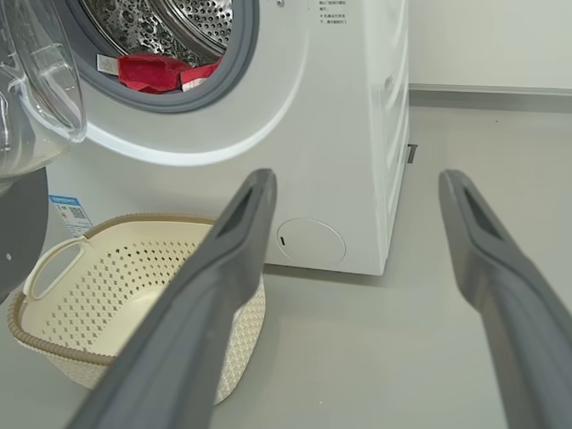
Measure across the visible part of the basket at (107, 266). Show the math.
True size ≈ 23.9 cm
Endpoints: (43, 354), (146, 215)
Size in pixels = sqrt((146 - 43)^2 + (354 - 215)^2) = 173 px
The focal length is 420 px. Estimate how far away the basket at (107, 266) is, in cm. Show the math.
Distance = focal length * true size / size in pixels = 420 * 23.9 / 173 = 58.0 cm
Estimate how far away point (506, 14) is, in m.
0.992
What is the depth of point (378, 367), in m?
0.561
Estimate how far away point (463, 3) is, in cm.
100.0
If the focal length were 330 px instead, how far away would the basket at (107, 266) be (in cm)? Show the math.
Distance = focal length * true size / size in pixels = 330 * 23.9 / 173 = 45.6 cm
